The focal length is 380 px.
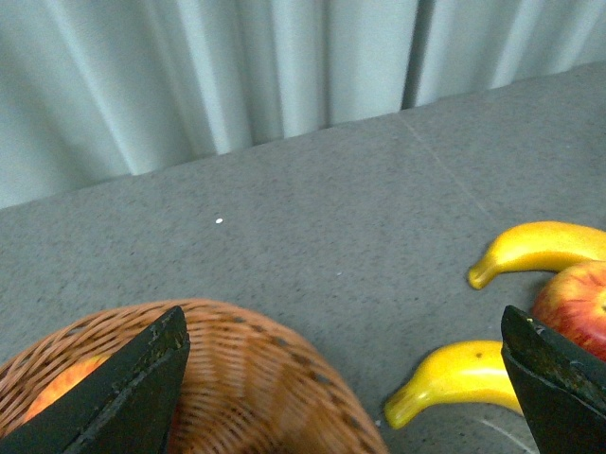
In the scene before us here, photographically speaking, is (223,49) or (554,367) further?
(223,49)

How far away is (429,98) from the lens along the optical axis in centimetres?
49.7

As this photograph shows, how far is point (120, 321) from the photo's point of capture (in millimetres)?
226

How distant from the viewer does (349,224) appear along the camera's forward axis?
363 mm

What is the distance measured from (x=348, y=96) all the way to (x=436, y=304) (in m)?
0.293

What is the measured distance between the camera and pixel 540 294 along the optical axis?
0.274 m

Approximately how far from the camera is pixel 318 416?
7.87 inches

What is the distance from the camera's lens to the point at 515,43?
1.571 feet

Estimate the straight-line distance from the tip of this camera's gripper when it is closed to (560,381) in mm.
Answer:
51

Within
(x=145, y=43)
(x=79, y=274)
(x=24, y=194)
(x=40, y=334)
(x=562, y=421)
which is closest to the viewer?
(x=562, y=421)

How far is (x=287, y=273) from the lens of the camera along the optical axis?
32.7 centimetres

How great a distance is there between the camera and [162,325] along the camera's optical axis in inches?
3.38

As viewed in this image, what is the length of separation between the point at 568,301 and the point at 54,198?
0.475m

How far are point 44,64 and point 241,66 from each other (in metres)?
0.186

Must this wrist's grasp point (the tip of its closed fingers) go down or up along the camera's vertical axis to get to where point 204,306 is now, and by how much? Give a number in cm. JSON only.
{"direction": "down", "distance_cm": 2.5}

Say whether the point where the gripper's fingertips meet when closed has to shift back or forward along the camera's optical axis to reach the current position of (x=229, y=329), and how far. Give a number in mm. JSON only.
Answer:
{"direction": "forward", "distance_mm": 125}

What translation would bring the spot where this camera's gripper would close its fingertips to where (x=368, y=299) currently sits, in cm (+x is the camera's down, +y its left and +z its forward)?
(3.3, -4.4, 20.6)

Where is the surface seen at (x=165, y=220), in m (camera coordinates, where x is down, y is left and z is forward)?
(-0.012, 0.137, 0.374)

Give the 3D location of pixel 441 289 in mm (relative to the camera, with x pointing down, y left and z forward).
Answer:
(47, -115, 312)

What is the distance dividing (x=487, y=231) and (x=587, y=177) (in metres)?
0.144

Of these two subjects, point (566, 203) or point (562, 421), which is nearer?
point (562, 421)

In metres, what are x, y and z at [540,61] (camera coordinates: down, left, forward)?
(-0.240, -0.333, 0.526)

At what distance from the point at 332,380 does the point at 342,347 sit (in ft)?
0.269

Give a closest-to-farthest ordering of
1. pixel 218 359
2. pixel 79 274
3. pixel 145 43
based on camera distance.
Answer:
pixel 218 359
pixel 79 274
pixel 145 43

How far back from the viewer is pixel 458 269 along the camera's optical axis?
325 mm

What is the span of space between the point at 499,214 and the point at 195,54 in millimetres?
334

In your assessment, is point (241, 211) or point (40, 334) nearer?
point (40, 334)
